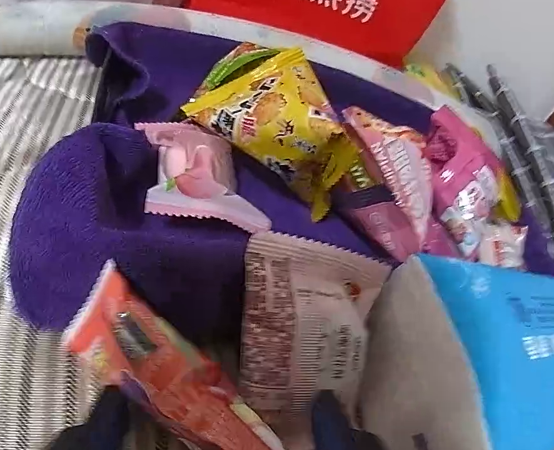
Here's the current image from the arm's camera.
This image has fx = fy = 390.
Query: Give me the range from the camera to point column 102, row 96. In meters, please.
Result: about 0.164 meters
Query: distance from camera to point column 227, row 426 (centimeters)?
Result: about 9.5 centimeters
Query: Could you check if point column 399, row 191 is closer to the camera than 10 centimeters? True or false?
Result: false
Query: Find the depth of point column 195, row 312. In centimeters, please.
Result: about 11.9 centimeters
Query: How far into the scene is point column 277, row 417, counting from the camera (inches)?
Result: about 4.5 inches
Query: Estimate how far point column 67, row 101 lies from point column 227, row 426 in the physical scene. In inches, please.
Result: about 8.3 inches
